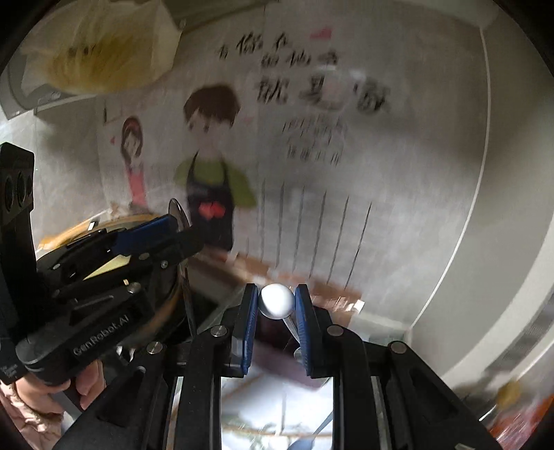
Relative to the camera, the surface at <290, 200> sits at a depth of 39 centimetres.
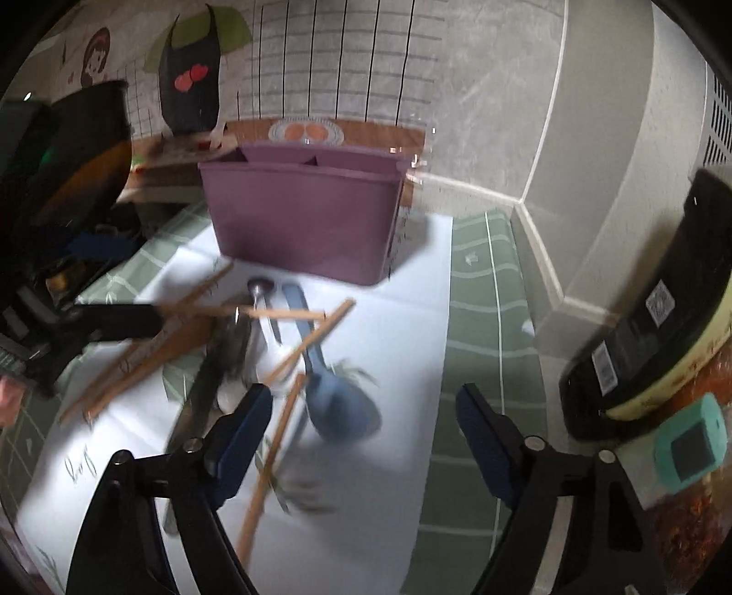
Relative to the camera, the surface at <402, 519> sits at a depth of 12 centimetres.
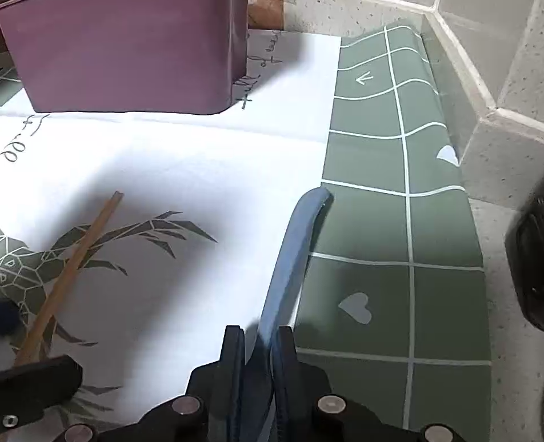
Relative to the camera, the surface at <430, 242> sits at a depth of 16 centimetres.
